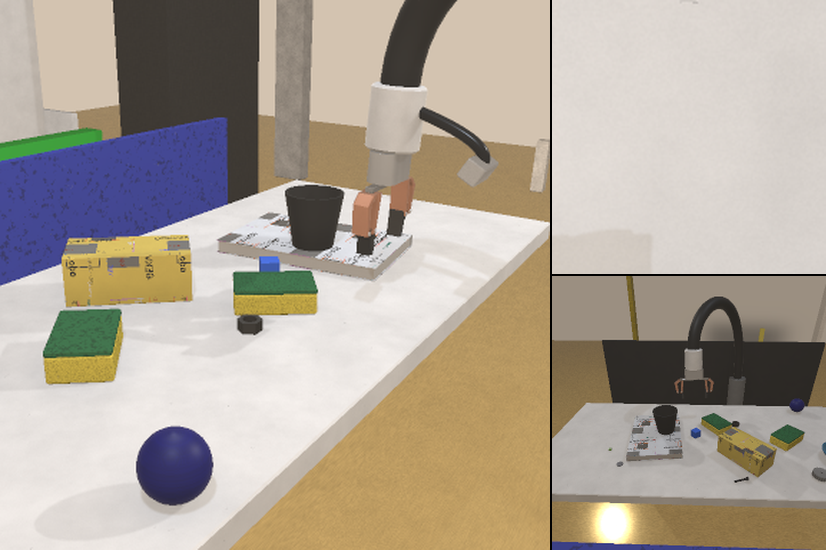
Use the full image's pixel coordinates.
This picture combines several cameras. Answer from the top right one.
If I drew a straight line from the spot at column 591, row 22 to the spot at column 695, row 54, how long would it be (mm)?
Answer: 23
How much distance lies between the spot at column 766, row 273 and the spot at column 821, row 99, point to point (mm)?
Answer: 48
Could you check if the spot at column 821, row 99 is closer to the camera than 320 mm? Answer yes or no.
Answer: Yes.
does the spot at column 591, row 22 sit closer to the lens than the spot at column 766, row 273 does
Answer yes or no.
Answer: Yes.
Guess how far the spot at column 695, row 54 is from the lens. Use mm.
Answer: 180
